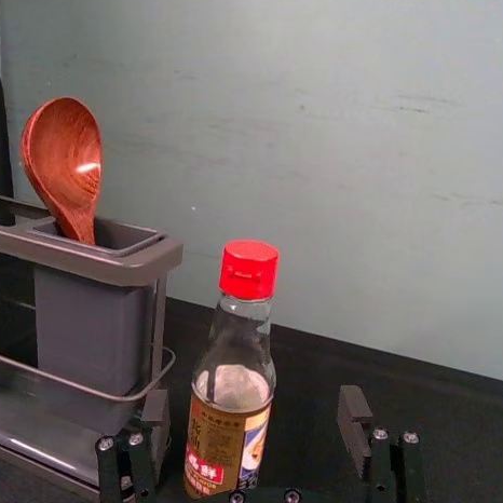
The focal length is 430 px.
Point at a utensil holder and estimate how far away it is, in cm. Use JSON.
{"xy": [22, 243], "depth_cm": 22.3}
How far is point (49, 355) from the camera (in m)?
0.252
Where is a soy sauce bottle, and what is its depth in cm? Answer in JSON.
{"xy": [231, 399], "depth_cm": 22.7}
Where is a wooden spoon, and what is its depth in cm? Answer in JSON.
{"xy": [65, 151], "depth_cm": 26.0}
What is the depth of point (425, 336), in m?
0.769
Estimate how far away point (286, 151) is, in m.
0.752
